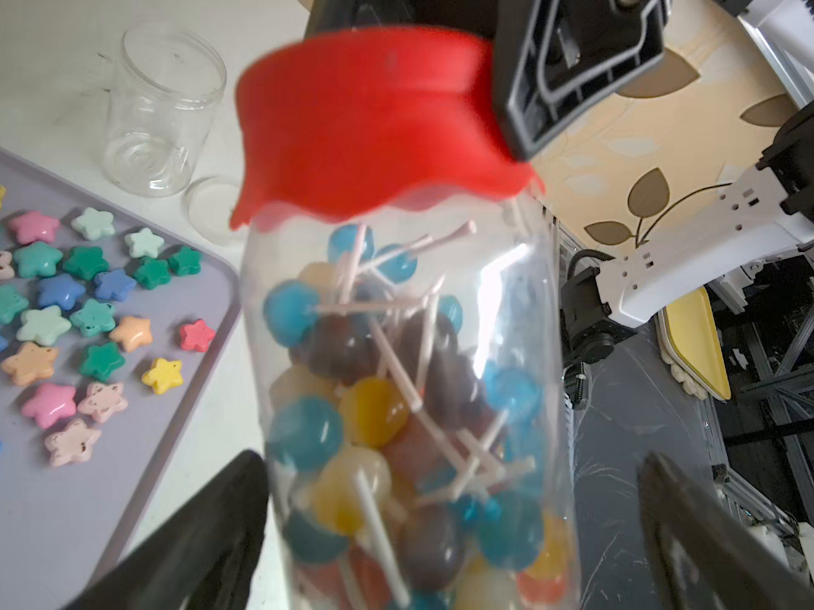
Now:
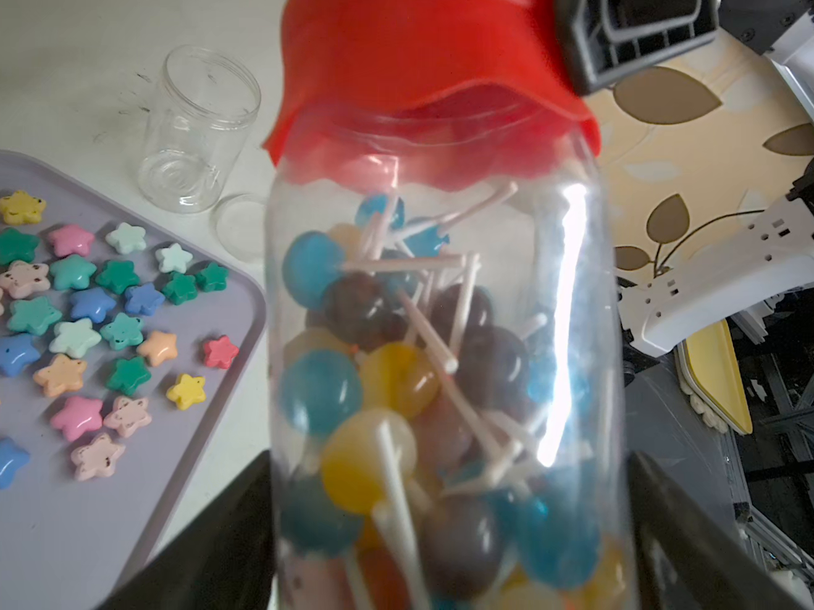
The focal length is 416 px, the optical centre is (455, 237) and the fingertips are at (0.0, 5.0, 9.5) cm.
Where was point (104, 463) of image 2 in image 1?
[80, 449]
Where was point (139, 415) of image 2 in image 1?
[114, 400]
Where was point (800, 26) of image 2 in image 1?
out of view
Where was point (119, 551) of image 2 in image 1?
[99, 537]
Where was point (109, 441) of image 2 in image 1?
[83, 426]
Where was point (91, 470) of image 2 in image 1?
[66, 455]
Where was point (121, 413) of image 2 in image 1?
[95, 399]
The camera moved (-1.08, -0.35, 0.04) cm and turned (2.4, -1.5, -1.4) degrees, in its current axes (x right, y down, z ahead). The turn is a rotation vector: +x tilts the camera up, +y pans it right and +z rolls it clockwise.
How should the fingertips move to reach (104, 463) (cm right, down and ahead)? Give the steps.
Match in image 1: (80, 449)
Lens distortion: small
With the camera's turn undone = (80, 449) rotated by (-2.4, 1.5, 1.4) degrees = (86, 457)
Parallax in x = 86 − 104 = -18 px
Pixels from centre = 86 − 455 = -369 px
Depth = (focal length × move right − pixels from centre × move ahead) / parallax = (416 × (-1.08) − (-369) × 0.04) / (-18) = (-449.28 − (-14.76)) / (-18) = -434.52 / (-18) = 24.1 cm
Right of the camera ≈ -20.5 cm
Down from the camera ≈ 12.4 cm
From the fingertips = (right, down, depth) − fingertips = (-20.5, 12.4, 24.1) − (0.0, 5.0, 9.5) = (-20.5, 7.4, 14.6) cm
Is that point where the fingertips would close? no
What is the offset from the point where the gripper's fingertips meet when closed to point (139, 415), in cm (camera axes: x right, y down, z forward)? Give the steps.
Match in image 1: (114, 400)
Lens distortion: small
With the camera's turn undone = (114, 400) rotated by (-2.4, 1.5, 1.4) degrees = (122, 408)
Parallax in x = 122 − 139 = -17 px
Pixels from centre = 122 − 455 = -333 px
Depth = (focal length × move right − pixels from centre × move ahead) / parallax = (416 × (-1.08) − (-333) × 0.04) / (-17) = (-449.28 − (-13.32)) / (-17) = -435.96 / (-17) = 25.6 cm
Right of the camera ≈ -19.6 cm
Down from the camera ≈ 10.3 cm
From the fingertips = (right, down, depth) − fingertips = (-19.6, 10.3, 25.6) − (0.0, 5.0, 9.5) = (-19.6, 5.3, 16.1) cm
Is that point where the fingertips would close? no
